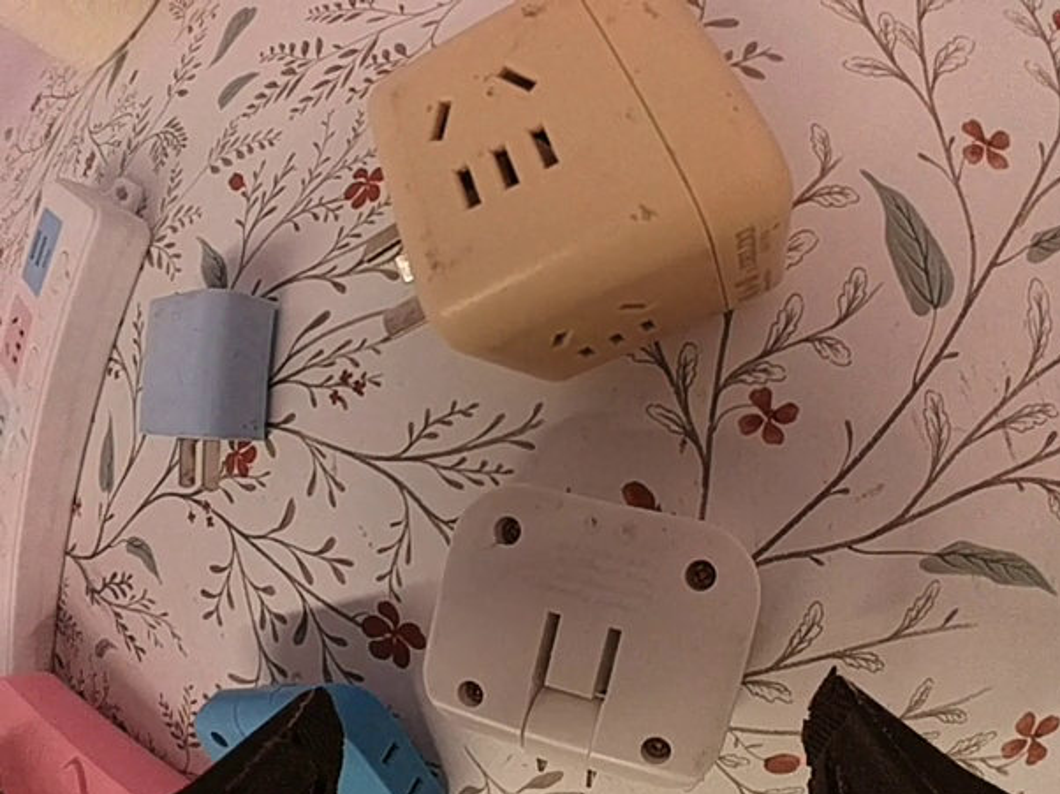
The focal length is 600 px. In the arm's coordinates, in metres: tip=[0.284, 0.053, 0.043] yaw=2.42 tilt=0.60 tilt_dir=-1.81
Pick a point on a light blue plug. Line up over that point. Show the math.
Light blue plug: at (203, 388)
Where the gripper would land: (599, 692)
Offset right in the image ≈ -0.107 m
Offset up in the image ≈ 0.066 m
Image right, in the arm's axes = (cos(yaw), sin(yaw)) = (cos(2.42), sin(2.42)) = (-0.751, 0.661)
Image up, in the arm's axes = (-sin(yaw), cos(yaw)) = (-0.661, -0.751)
Move = offset right × image right + offset up × image up = -0.107 × (-0.751, 0.661) + 0.066 × (-0.661, -0.751) = (0.037, -0.120) m
Goal = tip + move = (0.284, 0.053) + (0.037, -0.120) = (0.321, -0.067) m
Distance to move = √(0.037² + (-0.120)²) = 0.126 m
Already lined up (within 0.02 m)? 0.126 ≥ 0.02, so no
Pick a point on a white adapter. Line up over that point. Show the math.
White adapter: at (594, 631)
Where the gripper would land: (599, 692)
Offset right in the image ≈ -0.002 m
Offset up in the image ≈ 0.013 m
Image right, in the arm's axes = (cos(yaw), sin(yaw)) = (cos(2.42), sin(2.42)) = (-0.751, 0.661)
Image up, in the arm's axes = (-sin(yaw), cos(yaw)) = (-0.661, -0.751)
Move = offset right × image right + offset up × image up = -0.002 × (-0.751, 0.661) + 0.013 × (-0.661, -0.751) = (-0.007, -0.011) m
Goal = tip + move = (0.284, 0.053) + (-0.007, -0.011) = (0.277, 0.042) m
Distance to move = √((-0.007)² + (-0.011)²) = 0.013 m
Already lined up (within 0.02 m)? 0.013 < 0.02, so yes
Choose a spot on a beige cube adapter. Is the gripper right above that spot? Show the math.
Beige cube adapter: at (573, 176)
Where the gripper would land: (599, 692)
Offset right in the image ≈ 0.007 m, ignoring height (the point only appears left of the landing spot because of the viewpoint)
Offset up in the image ≈ 0.084 m
Image right, in the arm's axes = (cos(yaw), sin(yaw)) = (cos(2.42), sin(2.42)) = (-0.751, 0.661)
Image up, in the arm's axes = (-sin(yaw), cos(yaw)) = (-0.661, -0.751)
Move = offset right × image right + offset up × image up = 0.007 × (-0.751, 0.661) + 0.084 × (-0.661, -0.751) = (-0.061, -0.058) m
Goal = tip + move = (0.284, 0.053) + (-0.061, -0.058) = (0.223, -0.005) m
Distance to move = √((-0.061)² + (-0.058)²) = 0.084 m
Lined up (within 0.02 m)? 0.084 ≥ 0.02, so no
